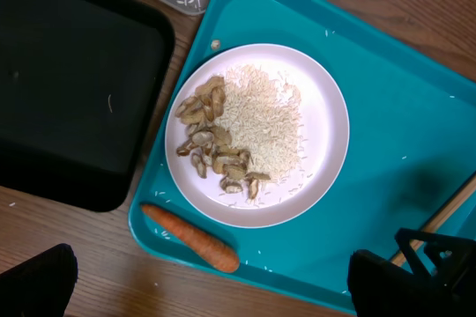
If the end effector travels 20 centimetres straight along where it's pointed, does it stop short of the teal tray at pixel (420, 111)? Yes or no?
yes
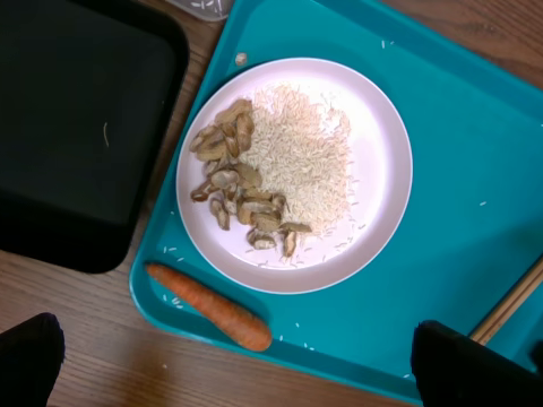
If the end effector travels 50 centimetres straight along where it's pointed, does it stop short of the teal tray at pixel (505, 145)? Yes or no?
no
